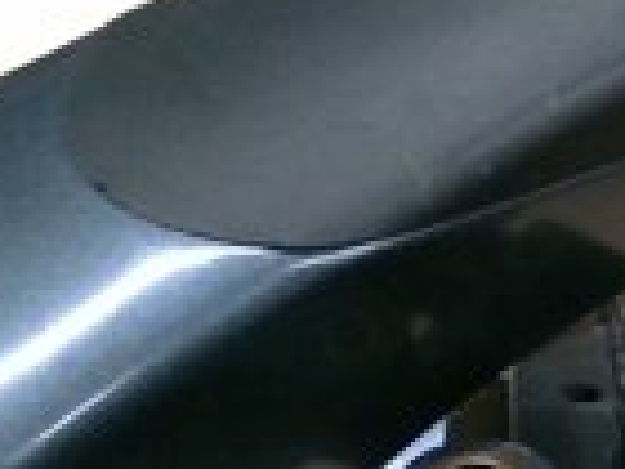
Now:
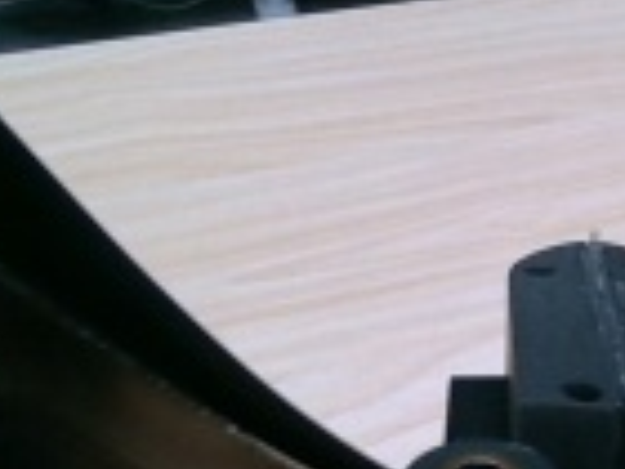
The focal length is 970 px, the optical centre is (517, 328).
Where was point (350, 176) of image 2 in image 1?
out of view
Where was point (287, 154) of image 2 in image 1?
out of view
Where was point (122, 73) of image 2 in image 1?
out of view
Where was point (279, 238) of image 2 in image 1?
out of view
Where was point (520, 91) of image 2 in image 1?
out of view
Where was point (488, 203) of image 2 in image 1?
out of view
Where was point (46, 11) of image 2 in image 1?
out of view
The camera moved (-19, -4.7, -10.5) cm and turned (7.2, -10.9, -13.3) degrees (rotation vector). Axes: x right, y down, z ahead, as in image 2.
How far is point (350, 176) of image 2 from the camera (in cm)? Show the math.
Match in image 1: out of view, so can't triangulate
Depth ≈ 37.0 cm
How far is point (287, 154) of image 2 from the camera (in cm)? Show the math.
Match in image 1: out of view, so can't triangulate
Depth ≈ 37.8 cm
